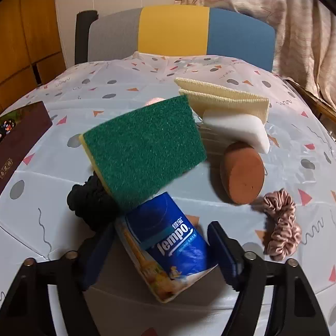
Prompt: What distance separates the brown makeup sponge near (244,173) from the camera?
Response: roughly 13.8 cm

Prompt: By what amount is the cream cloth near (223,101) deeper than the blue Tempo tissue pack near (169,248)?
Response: roughly 2.9 cm

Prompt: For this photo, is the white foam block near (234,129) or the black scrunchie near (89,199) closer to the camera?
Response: the black scrunchie

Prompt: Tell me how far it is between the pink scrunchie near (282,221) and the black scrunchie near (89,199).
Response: roughly 16.9 cm

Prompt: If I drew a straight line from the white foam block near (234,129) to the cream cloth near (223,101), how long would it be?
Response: roughly 2.5 cm

